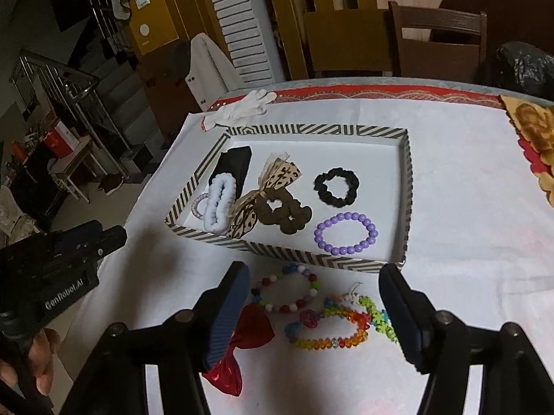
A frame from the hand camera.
Which would a lidar pulse from the camera bounce back from sooner: the red satin bow @ (x=253, y=333) or the black scrunchie @ (x=351, y=179)? the red satin bow
If I stand where the camera is, which way do I move my hand to go from the red satin bow @ (x=253, y=333) to the black scrunchie @ (x=351, y=179), left or right? right
If a function returns true when its first argument is nearer the camera, does `check(the red satin bow @ (x=253, y=333), the black scrunchie @ (x=351, y=179))` return true? yes
Imagine looking back at the camera from the far side of the scene. Would the black scrunchie @ (x=351, y=179) be on your right or left compared to the red satin bow @ (x=253, y=333)? left
Would the striped tray @ (x=397, y=138) sit on the right once the photo is rotated through 180 degrees? no
